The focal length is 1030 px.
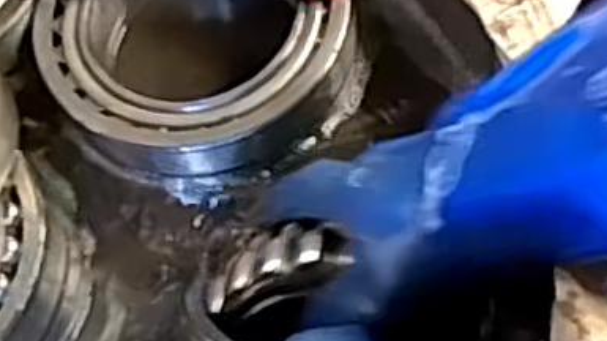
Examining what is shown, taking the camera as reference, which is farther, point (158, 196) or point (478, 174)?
point (158, 196)

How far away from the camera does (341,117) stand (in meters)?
0.557

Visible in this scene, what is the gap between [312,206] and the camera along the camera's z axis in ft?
1.553

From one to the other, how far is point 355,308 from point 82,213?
18.4 cm

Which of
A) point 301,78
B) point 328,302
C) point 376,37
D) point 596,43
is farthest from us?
point 376,37

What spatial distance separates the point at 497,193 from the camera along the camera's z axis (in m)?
0.385

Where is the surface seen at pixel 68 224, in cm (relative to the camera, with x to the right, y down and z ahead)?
(-11.9, 2.8, 54.6)

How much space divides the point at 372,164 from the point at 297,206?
0.050 meters

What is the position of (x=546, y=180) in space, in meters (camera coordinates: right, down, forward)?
(0.088, 0.004, 0.367)

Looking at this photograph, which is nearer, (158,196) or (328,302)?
(328,302)

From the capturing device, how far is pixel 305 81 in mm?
521

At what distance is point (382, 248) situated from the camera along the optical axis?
0.423m

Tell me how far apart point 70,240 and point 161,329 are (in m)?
0.068

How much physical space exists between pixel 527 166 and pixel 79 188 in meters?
0.270

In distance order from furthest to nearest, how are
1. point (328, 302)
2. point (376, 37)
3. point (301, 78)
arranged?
point (376, 37), point (301, 78), point (328, 302)

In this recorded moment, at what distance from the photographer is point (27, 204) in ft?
1.651

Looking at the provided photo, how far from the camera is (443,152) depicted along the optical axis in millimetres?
411

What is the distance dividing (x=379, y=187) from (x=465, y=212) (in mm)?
48

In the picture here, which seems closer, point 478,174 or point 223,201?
point 478,174

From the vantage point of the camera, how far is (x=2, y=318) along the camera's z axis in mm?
473

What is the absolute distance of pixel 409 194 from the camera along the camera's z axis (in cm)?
41.7

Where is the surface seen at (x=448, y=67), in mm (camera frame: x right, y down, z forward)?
(80, -57, 564)

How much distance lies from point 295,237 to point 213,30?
176 mm
